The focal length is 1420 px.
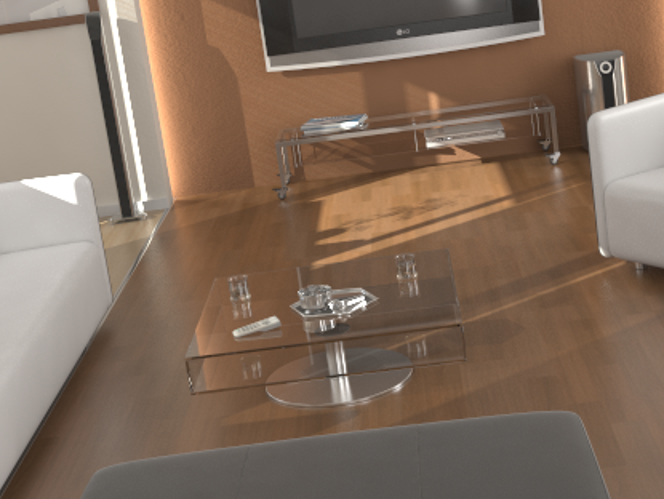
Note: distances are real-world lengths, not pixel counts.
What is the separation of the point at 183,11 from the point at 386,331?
4.04m

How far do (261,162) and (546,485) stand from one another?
5.28 metres

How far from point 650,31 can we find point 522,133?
0.98 meters

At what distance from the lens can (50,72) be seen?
796 centimetres

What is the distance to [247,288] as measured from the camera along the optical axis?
5122 millimetres

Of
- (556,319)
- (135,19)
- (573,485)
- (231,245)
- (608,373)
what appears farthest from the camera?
(135,19)

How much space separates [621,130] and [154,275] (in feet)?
7.70

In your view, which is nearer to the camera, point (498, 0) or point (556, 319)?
point (556, 319)

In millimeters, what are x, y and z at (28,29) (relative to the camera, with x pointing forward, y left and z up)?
(7877, 1687, 1223)

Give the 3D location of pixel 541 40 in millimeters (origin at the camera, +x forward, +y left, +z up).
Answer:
(8082, -1202, 1198)

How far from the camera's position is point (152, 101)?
8.05m

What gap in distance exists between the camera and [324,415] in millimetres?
4753

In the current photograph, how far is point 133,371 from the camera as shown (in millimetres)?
5455

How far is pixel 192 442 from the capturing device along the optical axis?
185 inches

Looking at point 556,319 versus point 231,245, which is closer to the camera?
point 556,319

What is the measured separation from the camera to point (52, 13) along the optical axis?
7867 millimetres

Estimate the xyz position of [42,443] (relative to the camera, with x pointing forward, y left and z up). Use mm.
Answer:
(4870, 984, -660)

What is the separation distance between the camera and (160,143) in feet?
26.7

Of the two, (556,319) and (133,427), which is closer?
(133,427)

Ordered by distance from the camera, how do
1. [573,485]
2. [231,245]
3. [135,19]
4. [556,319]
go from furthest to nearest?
[135,19]
[231,245]
[556,319]
[573,485]

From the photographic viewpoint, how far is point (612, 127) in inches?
224

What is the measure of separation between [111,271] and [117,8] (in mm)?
1706

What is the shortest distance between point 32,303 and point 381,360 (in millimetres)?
1352
